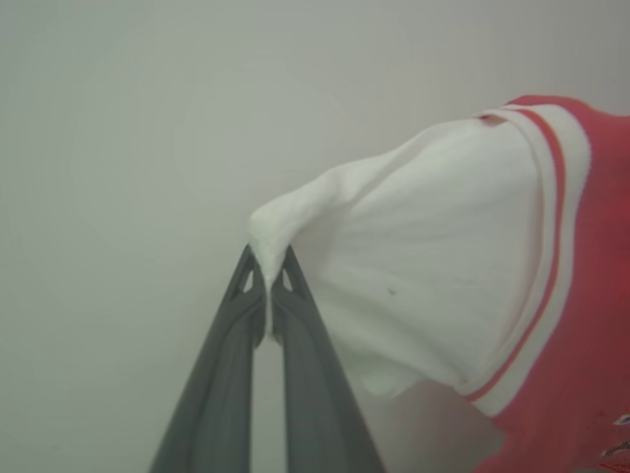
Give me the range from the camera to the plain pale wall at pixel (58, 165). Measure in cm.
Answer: Roughly 23.4 centimeters.
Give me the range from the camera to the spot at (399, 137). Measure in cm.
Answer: Roughly 24.9 centimeters.
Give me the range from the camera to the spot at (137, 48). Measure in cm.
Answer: Roughly 20.9 centimeters.
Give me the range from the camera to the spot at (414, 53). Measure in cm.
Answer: Roughly 22.8 centimeters.
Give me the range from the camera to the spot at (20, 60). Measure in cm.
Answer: Roughly 19.6 centimeters.
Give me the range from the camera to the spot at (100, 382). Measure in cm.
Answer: Roughly 31.1 centimeters.
